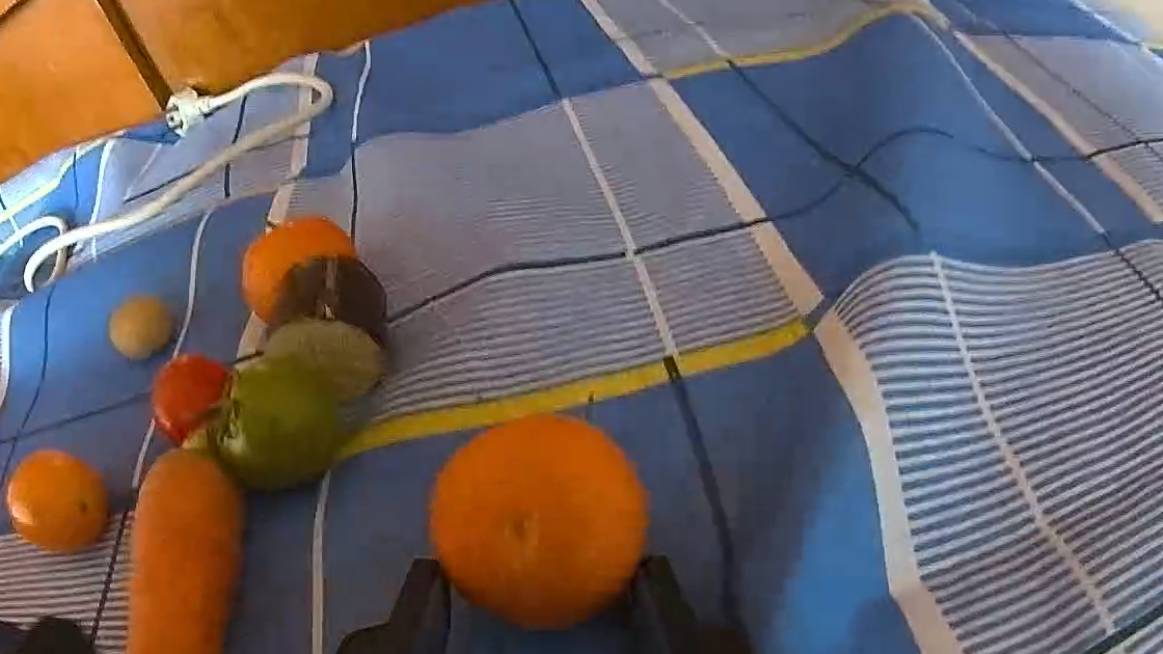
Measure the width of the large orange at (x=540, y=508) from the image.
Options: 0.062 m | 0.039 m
0.039 m
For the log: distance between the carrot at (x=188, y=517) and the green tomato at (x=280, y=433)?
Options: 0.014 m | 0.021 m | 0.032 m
0.032 m
